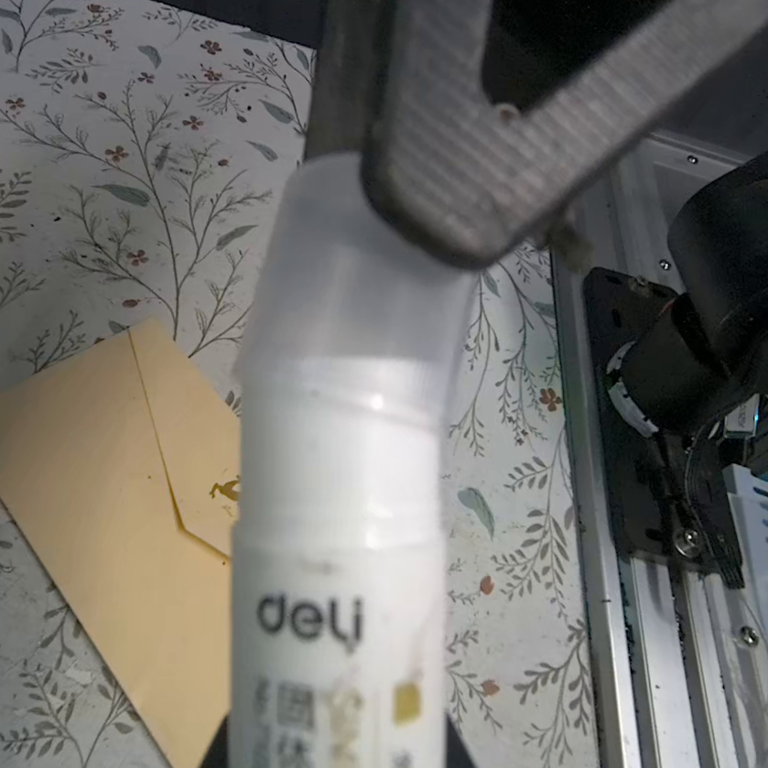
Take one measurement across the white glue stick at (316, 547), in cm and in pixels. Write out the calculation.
Real span ~ 2.2 cm
Edges: (234, 543), (444, 555)
Span in pixels = sqrt((444 - 234)**2 + (555 - 543)**2) = 210 px
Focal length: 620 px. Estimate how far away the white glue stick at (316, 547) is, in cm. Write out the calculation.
Depth = focal length * real span / span in pixels = 620 * 2.2 / 210 = 6.5 cm
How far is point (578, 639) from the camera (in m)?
0.299
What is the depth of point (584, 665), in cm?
29.3
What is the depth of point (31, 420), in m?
0.294
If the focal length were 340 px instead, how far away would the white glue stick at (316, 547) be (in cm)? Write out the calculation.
Depth = focal length * real span / span in pixels = 340 * 2.2 / 210 = 3.6 cm
